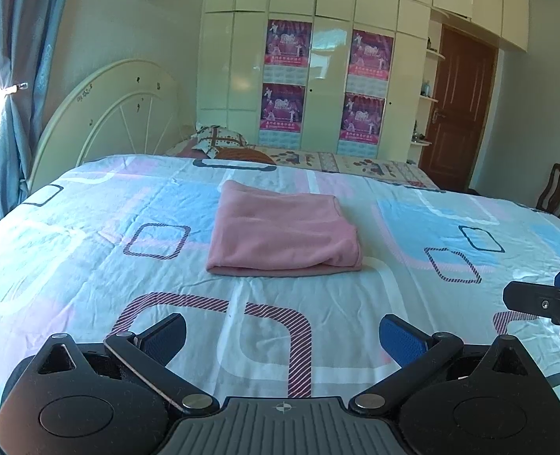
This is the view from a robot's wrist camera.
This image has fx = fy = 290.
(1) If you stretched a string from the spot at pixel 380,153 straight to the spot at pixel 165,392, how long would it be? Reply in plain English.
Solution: Close to 2.967 meters.
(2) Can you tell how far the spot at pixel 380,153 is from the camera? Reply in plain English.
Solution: Roughly 2.739 meters.
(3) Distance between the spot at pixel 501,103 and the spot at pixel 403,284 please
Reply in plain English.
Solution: About 3.690 meters, straight-line.
